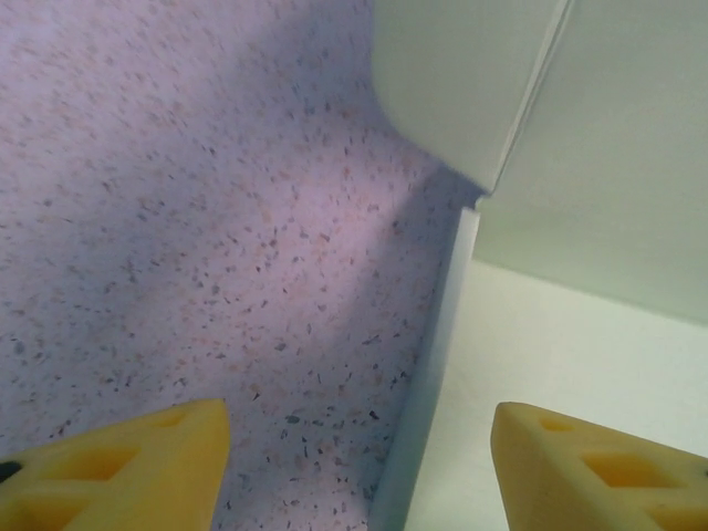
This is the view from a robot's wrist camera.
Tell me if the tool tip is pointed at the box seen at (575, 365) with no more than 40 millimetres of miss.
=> no
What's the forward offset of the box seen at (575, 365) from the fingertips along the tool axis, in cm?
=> 5.0 centimetres along the approach axis.
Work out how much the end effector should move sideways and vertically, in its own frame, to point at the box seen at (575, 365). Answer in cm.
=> Shift 7.5 centimetres right and 2.6 centimetres down.
